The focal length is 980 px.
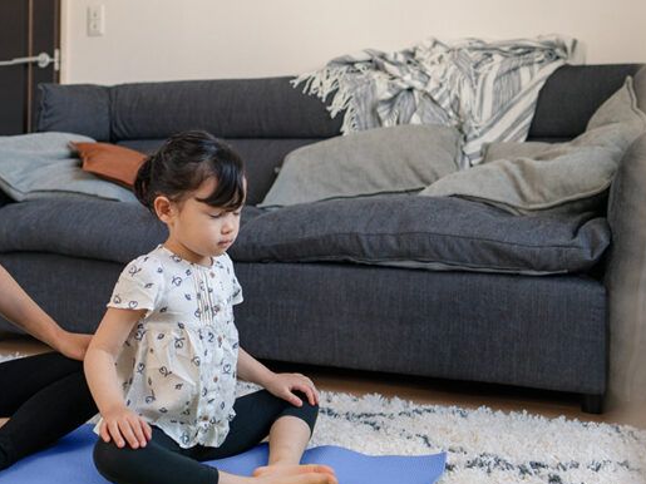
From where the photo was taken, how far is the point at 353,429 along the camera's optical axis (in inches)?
73.1

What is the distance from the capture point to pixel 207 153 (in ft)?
4.81

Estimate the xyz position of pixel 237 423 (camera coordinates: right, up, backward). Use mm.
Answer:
(-136, -288, -1574)

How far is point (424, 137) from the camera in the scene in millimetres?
2807

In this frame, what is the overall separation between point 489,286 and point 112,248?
96 cm

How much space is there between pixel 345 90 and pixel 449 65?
321 millimetres

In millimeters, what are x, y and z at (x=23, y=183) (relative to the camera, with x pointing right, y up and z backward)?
(-898, 174, -2879)

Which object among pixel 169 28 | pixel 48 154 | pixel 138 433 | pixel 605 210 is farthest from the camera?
pixel 169 28

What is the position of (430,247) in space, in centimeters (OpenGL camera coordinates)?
(23, -1, -220)

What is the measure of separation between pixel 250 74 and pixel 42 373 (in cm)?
216

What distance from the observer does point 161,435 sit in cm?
143

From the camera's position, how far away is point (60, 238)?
2.59 m

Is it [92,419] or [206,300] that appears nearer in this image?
[206,300]

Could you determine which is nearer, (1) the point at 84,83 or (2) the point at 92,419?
(2) the point at 92,419

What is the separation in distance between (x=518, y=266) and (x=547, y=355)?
19cm

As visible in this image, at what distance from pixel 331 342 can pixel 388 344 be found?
0.46ft

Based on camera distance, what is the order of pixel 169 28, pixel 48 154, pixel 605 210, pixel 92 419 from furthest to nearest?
pixel 169 28
pixel 48 154
pixel 605 210
pixel 92 419

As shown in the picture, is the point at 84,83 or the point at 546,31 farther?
the point at 84,83

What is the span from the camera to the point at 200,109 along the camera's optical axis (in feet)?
10.7

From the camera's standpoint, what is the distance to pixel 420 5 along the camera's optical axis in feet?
10.9

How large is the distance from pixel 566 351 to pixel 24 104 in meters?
2.71

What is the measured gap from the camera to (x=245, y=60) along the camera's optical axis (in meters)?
3.62

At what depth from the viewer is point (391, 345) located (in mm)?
2224
